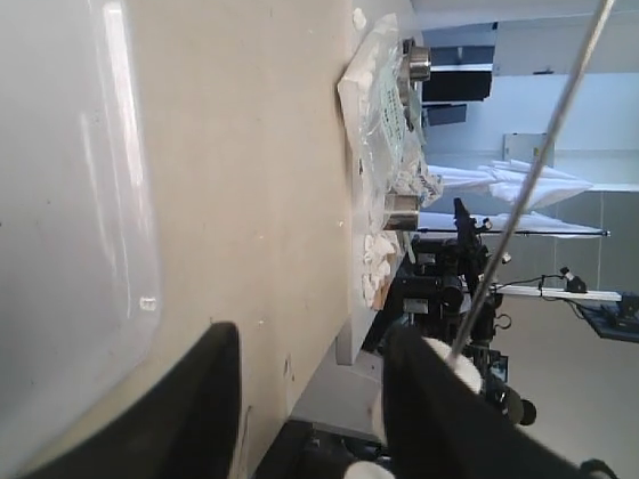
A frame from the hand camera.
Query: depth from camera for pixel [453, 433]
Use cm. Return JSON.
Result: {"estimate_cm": 7.8}
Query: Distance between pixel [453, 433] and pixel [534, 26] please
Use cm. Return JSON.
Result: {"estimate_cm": 420.3}
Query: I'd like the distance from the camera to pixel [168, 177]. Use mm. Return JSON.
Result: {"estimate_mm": 320}
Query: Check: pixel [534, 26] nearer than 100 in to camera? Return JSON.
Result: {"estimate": false}
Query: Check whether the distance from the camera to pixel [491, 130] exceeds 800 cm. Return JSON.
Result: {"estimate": false}
